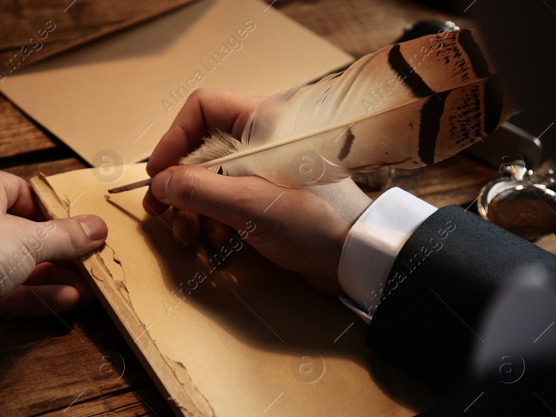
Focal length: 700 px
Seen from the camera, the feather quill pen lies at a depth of 448 millimetres.
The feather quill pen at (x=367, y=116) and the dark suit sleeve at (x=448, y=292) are 123 millimetres apart.
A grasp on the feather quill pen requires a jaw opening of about 68 millimetres.
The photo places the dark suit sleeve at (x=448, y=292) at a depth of 425 millimetres.
